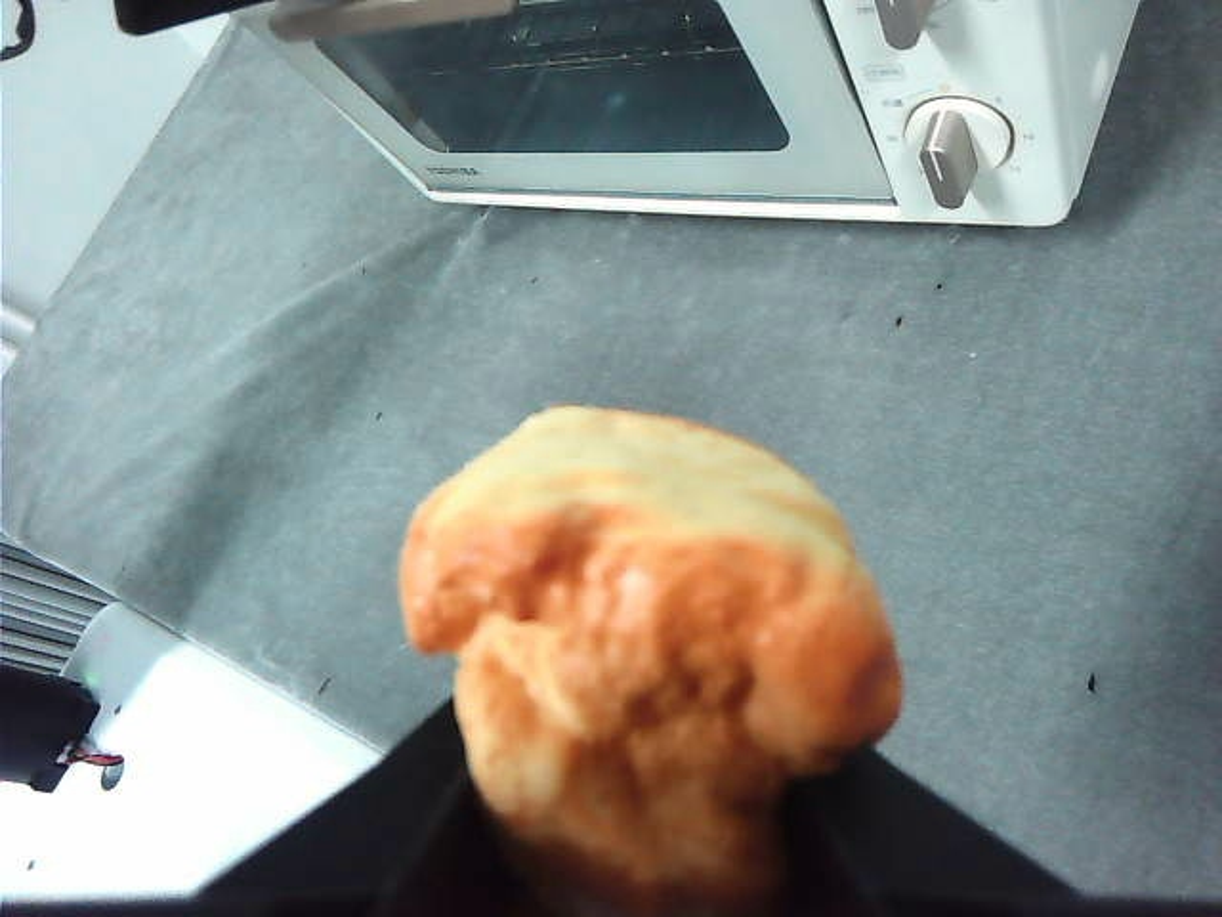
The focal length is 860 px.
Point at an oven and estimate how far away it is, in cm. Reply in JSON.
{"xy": [764, 98], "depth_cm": 33.6}
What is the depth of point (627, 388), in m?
0.428
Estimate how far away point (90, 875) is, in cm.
46.7
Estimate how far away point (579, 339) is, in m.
0.457
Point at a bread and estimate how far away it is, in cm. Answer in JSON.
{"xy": [640, 619], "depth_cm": 7.3}
